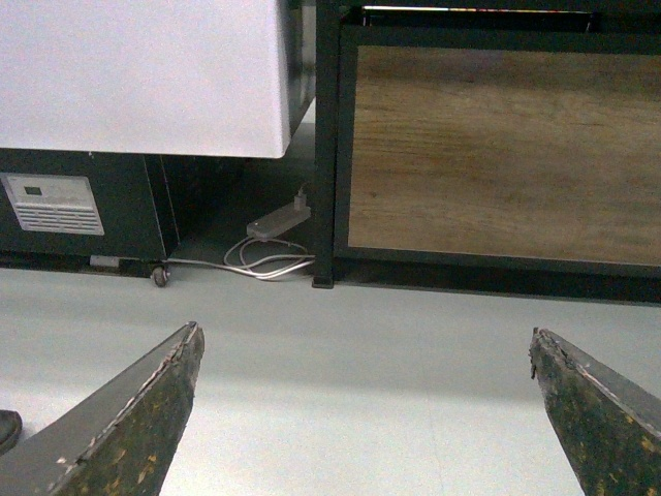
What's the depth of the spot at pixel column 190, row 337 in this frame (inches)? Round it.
4 inches

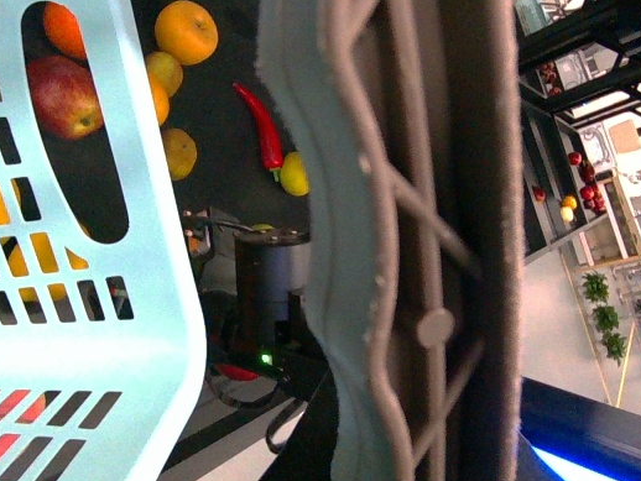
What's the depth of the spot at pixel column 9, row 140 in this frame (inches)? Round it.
10 inches

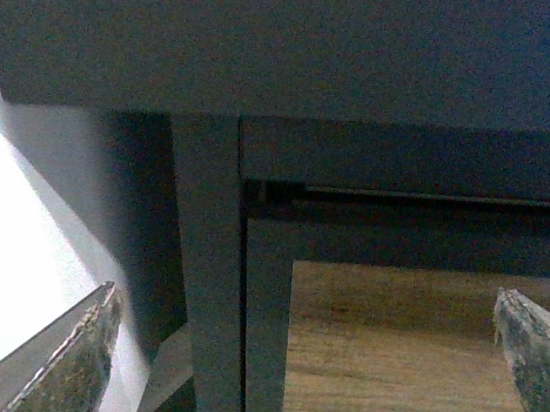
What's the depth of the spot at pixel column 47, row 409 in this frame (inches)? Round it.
3 inches

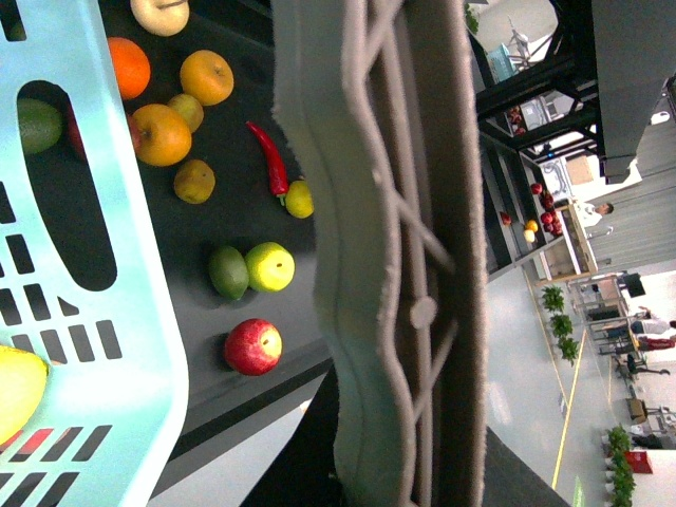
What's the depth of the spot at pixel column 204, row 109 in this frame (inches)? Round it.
27 inches

